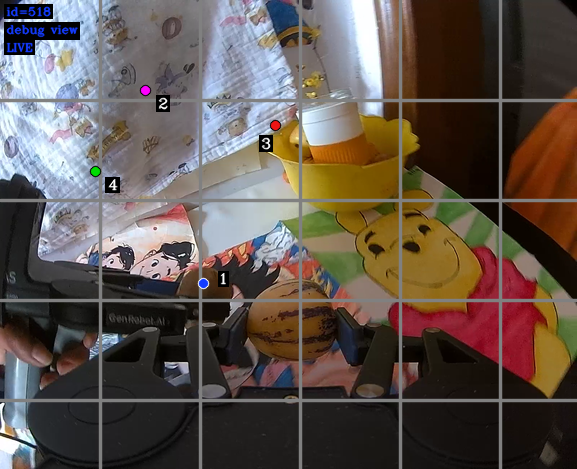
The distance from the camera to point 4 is 30cm.
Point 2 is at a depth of 28cm.
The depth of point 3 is 40cm.
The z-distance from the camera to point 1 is 22cm.
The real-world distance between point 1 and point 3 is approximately 29cm.
